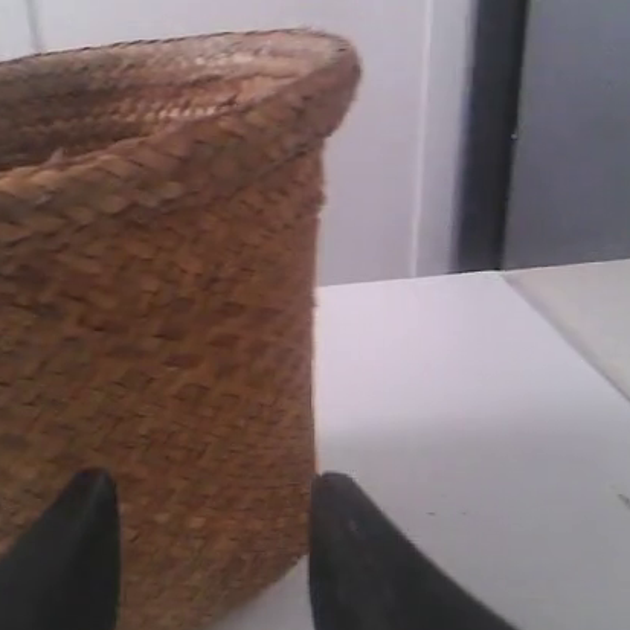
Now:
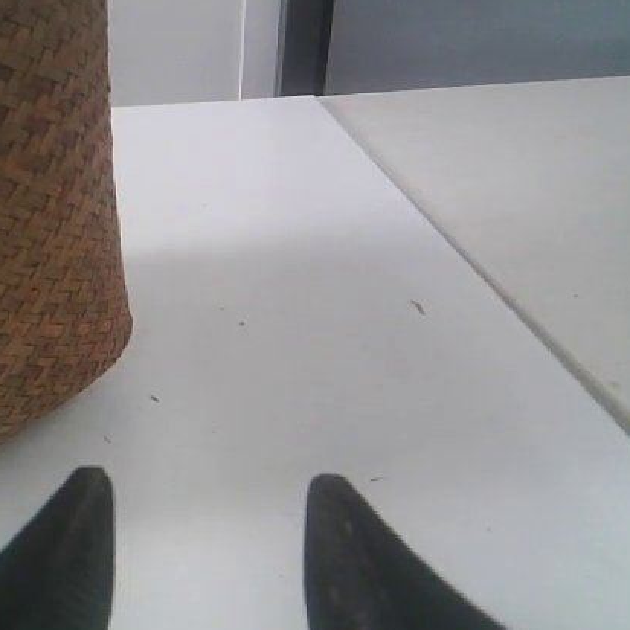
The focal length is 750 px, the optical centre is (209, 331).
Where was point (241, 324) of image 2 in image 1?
[432, 513]
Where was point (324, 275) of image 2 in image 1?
[518, 463]
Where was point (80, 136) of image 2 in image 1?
[291, 351]
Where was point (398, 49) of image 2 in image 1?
[579, 217]
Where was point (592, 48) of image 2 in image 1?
out of view
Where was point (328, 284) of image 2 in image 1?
[524, 473]
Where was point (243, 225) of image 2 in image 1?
[427, 405]
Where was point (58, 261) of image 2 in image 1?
[266, 462]
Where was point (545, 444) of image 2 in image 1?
out of view
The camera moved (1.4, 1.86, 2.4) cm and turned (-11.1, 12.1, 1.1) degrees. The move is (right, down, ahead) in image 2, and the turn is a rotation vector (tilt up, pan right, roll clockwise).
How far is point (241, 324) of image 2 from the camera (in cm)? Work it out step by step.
Match in image 1: (432, 513)
Lens distortion: small
Without the rotation = (432, 513) rotated by (11.1, -12.1, -1.1) degrees = (265, 357)
Disparity in y = 357 - 324 = 33 px
Pixels from centre = 357 - 331 = 26 px
Depth = (focal length · move down - pixels from centre · move ahead) / disparity = (750 · 1.86 - 26 · 2.4) / 33 = (1395 - 62.4) / 33 = 1332.6 / 33 = 40.4 cm
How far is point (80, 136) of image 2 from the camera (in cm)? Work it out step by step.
Match in image 1: (291, 351)
Lens distortion: small
Without the rotation = (291, 351) rotated by (11.1, -12.1, -1.1) degrees = (131, 204)
Disparity in y = 204 - 136 = 68 px
Pixels from centre = 204 - 331 = -127 px
Depth = (focal length · move down - pixels from centre · move ahead) / disparity = (750 · 1.86 - (-127) · 2.4) / 68 = (1395 - (-304.8)) / 68 = 1699.8 / 68 = 25.0 cm
